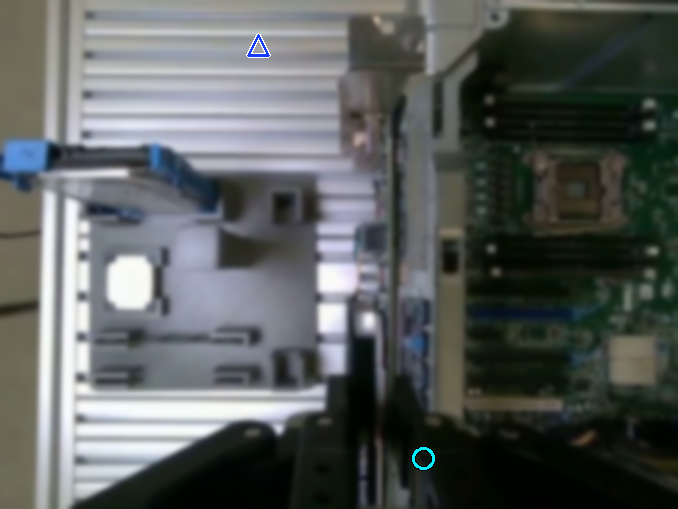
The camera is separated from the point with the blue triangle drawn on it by 42.9 cm.
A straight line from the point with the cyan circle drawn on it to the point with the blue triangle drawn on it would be 42.8 cm long.
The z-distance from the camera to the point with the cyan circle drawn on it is 9.8 cm.
